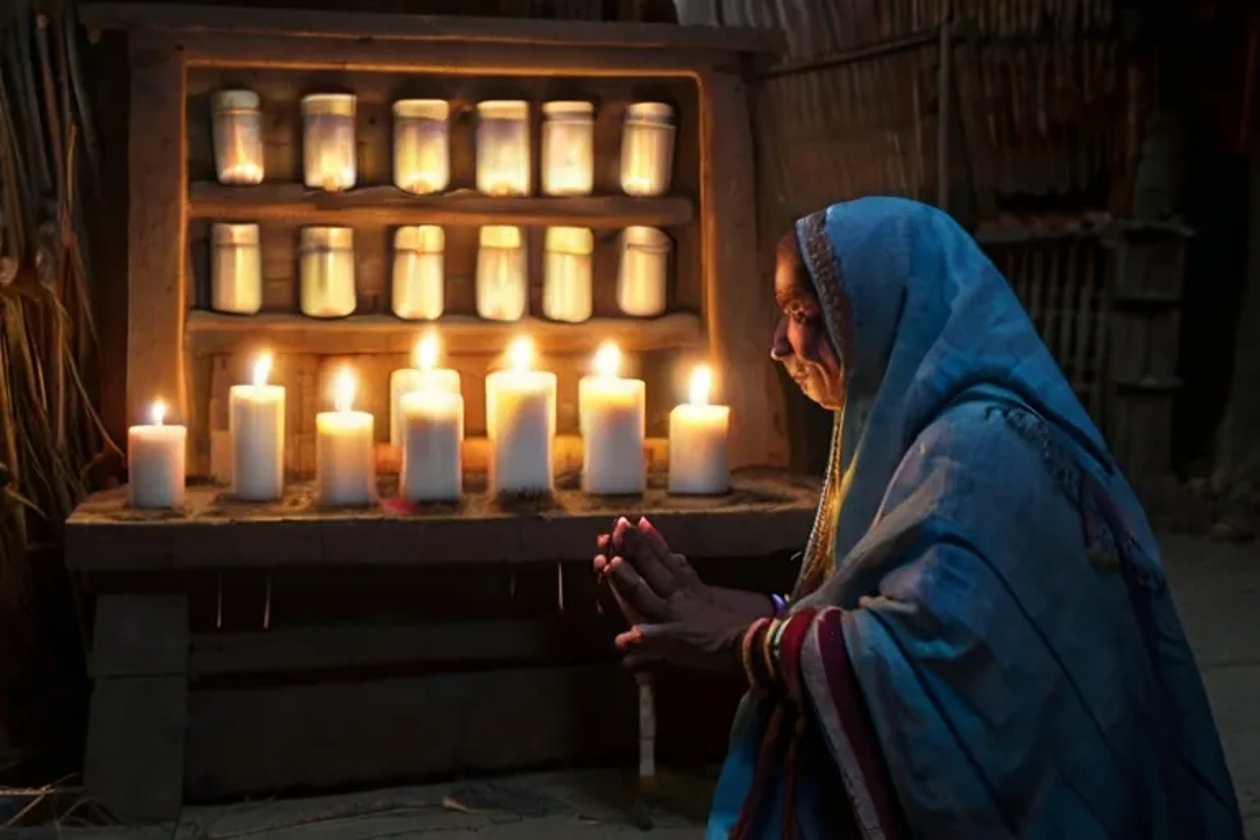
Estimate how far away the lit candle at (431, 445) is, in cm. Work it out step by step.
Edges: (433, 389), (433, 501)
True size ≈ 22.4 cm
Size in pixels = 501 − 389 = 112 px
Focal length ≈ 1480 px
Distance from the camera = focal length × true size / size in pixels = 1480 × 22.4 / 112 = 296.0 cm
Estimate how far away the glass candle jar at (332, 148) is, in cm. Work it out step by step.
Edges: (329, 93), (330, 191)
True size ≈ 21.6 cm
Size in pixels = √((330 − 329)² + (191 − 93)²) = 98 px
Distance from the camera = focal length × true size / size in pixels = 1480 × 21.6 / 98 = 326.2 cm
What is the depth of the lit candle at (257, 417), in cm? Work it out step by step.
Edges: (261, 353), (261, 500)
True size ≈ 29.6 cm
Size in pixels = 500 − 353 = 147 px
Distance from the camera = focal length × true size / size in pixels = 1480 × 29.6 / 147 = 298.0 cm
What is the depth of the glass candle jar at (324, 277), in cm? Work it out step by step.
Edges: (325, 226), (329, 318)
True size ≈ 20.4 cm
Size in pixels = √((329 − 325)² + (318 − 226)²) = 92 px
Distance from the camera = focal length × true size / size in pixels = 1480 × 20.4 / 92 = 328.2 cm
